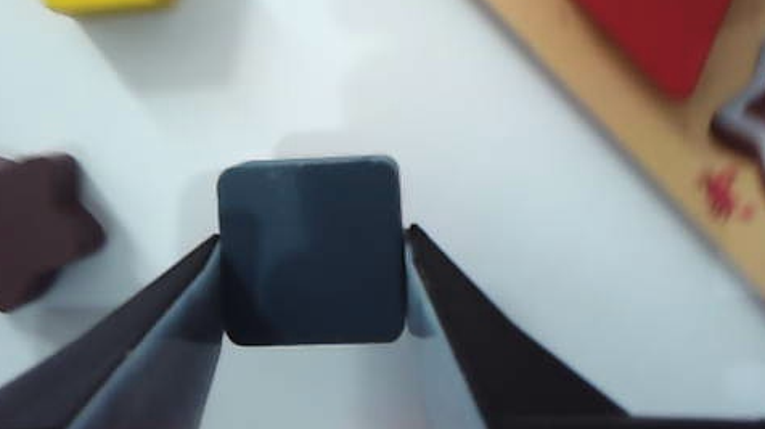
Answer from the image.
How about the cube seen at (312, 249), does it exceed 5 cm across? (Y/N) N
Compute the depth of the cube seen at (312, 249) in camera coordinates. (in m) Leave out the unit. 0.121
